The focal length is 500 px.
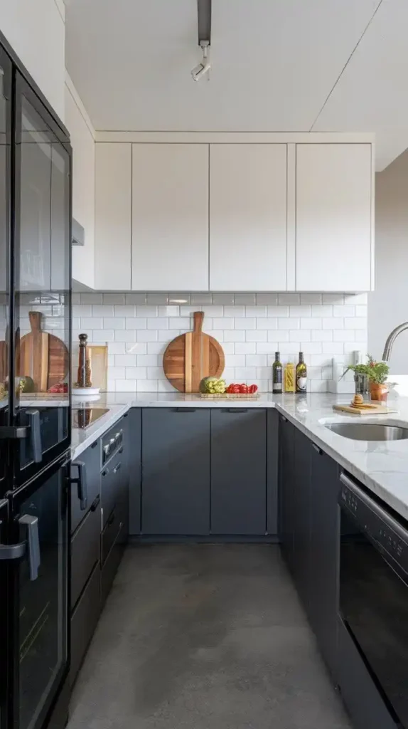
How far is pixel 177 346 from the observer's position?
3504 mm

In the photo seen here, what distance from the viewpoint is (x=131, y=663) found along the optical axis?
1.87 m

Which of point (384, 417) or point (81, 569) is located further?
point (384, 417)

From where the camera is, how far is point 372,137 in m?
3.17

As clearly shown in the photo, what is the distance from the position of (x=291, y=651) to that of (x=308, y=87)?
8.77 feet

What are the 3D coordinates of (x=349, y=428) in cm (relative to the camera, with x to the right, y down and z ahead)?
(68, 30, 234)

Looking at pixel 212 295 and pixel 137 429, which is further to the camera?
pixel 212 295

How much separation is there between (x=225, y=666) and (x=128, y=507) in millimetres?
1230

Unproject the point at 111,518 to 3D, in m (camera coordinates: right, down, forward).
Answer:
(-0.44, 0.73, 2.36)

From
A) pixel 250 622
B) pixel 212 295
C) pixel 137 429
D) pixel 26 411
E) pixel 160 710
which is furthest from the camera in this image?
pixel 212 295

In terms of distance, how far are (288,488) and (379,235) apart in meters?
2.30

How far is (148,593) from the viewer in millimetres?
2410

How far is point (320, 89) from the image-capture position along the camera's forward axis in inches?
104

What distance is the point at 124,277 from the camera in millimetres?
3191

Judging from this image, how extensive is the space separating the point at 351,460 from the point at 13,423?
2.92 ft

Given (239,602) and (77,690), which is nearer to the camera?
(77,690)

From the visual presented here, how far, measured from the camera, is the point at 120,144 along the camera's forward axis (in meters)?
3.18

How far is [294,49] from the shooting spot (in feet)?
7.52

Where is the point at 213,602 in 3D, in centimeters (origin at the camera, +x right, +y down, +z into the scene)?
(4, 111, 232)

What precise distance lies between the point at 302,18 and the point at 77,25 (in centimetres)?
96

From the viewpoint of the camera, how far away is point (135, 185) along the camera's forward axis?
3.19m

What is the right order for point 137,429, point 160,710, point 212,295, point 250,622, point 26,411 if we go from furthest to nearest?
point 212,295
point 137,429
point 250,622
point 160,710
point 26,411

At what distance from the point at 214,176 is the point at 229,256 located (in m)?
0.51
